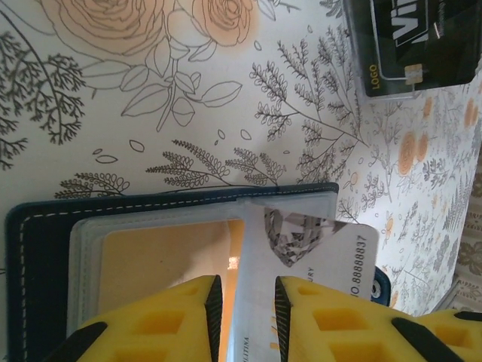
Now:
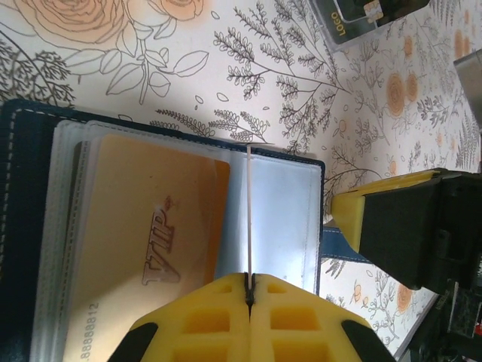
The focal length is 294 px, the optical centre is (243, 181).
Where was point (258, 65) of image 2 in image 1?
[289, 105]
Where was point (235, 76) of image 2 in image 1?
[263, 114]
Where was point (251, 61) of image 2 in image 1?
[283, 100]
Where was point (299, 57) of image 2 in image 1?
[329, 103]
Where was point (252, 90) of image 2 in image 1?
[277, 132]
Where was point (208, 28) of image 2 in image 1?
[248, 58]
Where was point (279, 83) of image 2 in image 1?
[305, 127]
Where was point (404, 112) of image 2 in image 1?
[411, 171]
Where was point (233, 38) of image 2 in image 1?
[271, 73]
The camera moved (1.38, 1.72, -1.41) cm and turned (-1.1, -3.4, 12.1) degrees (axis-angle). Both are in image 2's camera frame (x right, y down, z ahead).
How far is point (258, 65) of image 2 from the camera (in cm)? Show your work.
Match in image 1: (289, 105)
Lens distortion: small
Without the rotation = (289, 105) rotated by (1.1, 3.4, -12.1) degrees = (289, 88)
Shift in x = 289 - 258 = 31 px
Pixels from centre = 289 - 243 = 46 px
Depth = (focal length * move right - pixels from centre * move ahead) / shift = (294 * 1.38 - 46 * (-1.41)) / 31 = (405.72 - (-64.86)) / 31 = 470.58 / 31 = 15.2 cm
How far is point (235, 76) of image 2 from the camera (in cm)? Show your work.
Match in image 1: (263, 114)
Lens distortion: small
Without the rotation = (263, 114) rotated by (1.1, 3.4, -12.1) degrees = (265, 103)
Shift in x = 265 - 235 = 30 px
Pixels from centre = 265 - 243 = 22 px
Depth = (focal length * move right - pixels from centre * move ahead) / shift = (294 * 1.38 - 22 * (-1.41)) / 30 = (405.72 - (-31.02)) / 30 = 436.74 / 30 = 14.6 cm
